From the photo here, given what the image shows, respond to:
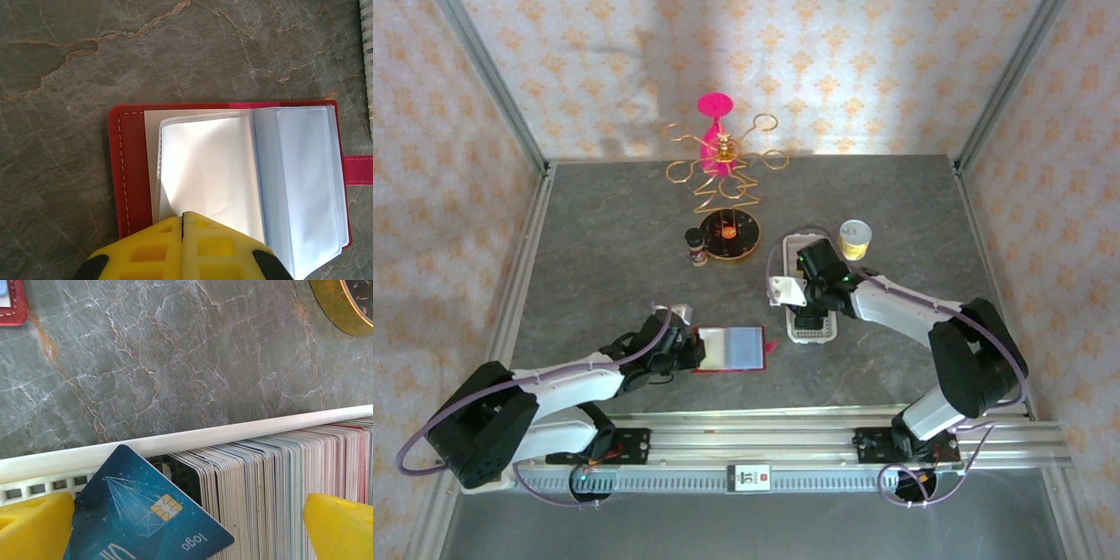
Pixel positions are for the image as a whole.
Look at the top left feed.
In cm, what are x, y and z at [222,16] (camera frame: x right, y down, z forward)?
(2.1, -6.6, 12.1)

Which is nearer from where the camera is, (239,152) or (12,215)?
(12,215)

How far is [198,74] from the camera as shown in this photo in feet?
0.364

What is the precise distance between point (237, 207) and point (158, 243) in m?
0.055

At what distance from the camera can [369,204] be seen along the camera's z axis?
19.1 centimetres

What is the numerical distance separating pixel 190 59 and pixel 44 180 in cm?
7.9

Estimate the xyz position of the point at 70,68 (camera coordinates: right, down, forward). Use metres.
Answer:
(-0.041, -0.026, 0.083)

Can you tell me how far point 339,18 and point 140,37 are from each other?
0.572 ft

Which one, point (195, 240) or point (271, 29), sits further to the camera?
point (271, 29)

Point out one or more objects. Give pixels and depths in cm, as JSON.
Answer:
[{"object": "grey stone-patterned tabletop", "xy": [176, 53], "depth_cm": 10.5}]

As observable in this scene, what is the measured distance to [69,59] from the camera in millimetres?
83

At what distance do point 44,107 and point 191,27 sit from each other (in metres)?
0.075

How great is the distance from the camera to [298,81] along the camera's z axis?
0.495 ft

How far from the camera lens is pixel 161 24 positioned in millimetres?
102

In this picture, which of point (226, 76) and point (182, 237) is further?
point (226, 76)

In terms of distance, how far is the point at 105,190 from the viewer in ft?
0.286

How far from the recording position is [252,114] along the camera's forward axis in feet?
0.399

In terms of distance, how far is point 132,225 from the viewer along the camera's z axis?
0.089m
